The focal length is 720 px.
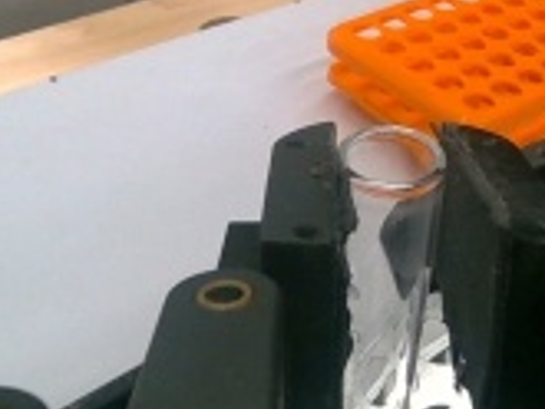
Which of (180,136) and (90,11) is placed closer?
(180,136)

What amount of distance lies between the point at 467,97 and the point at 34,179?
0.235 m

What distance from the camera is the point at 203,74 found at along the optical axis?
472mm

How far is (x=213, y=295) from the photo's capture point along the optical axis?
0.075m

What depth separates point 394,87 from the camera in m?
0.390

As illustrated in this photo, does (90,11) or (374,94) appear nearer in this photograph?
(374,94)

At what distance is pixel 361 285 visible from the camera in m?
0.098

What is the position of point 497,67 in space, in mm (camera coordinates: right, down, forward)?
(127, -77, 394)

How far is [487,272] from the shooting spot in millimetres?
81

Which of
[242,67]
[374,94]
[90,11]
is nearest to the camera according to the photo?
[374,94]

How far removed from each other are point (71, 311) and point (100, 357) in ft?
0.097

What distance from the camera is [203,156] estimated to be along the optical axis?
1.332ft

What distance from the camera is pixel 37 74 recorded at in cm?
50.1

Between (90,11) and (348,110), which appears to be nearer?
(348,110)

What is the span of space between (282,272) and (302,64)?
41.6cm

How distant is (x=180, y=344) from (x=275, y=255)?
1.8 cm

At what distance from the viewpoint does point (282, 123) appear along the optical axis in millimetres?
432

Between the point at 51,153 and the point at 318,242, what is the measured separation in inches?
13.75

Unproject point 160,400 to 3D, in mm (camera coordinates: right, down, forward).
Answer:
(-9, 16, 61)

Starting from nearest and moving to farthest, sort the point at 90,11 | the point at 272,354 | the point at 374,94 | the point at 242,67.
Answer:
the point at 272,354
the point at 374,94
the point at 242,67
the point at 90,11

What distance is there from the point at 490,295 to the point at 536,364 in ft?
0.034

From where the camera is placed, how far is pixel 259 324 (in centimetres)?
7.0

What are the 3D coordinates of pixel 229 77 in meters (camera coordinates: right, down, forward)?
(-0.027, -0.084, 0.468)
